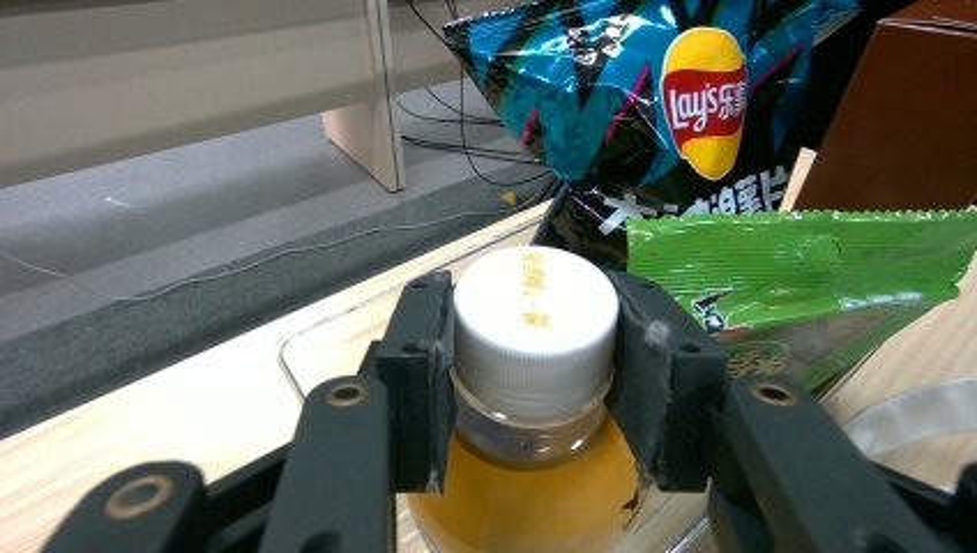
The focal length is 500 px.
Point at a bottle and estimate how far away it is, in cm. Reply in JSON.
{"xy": [540, 480], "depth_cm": 8.8}
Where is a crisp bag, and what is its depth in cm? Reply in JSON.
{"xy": [646, 91], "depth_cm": 17.4}
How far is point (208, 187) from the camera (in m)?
1.763
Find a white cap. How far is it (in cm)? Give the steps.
Pixel: (561, 305)
Endpoints: (457, 332), (614, 332)
Size in the image = 614 − 457 = 157 px
True size ≈ 2.7 cm
Depth = focal length × true size ÷ size in the image = 500 × 2.7 ÷ 157 = 8.6 cm
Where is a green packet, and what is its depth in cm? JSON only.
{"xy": [803, 282], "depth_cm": 14.7}
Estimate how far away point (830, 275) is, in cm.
14.7
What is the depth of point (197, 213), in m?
1.633
